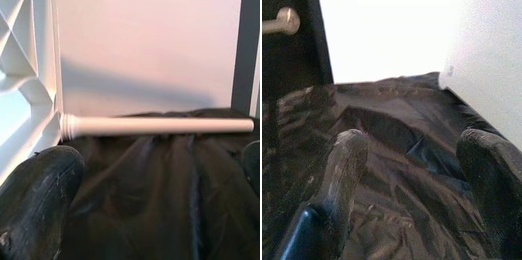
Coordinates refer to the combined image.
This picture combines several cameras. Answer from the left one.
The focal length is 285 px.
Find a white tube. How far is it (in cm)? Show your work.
Location: (156, 126)
Opposite edges: (59, 126), (250, 118)
Apparent size = sqrt((250 - 59)^2 + (126 - 118)^2) = 191 px
Actual size: about 35.5 cm
Distance from the camera = focal length * actual size / apparent size = 285 * 35.5 / 191 = 53.0 cm
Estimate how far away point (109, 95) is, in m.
0.768
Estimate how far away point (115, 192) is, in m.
0.337
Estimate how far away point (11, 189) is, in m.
0.067
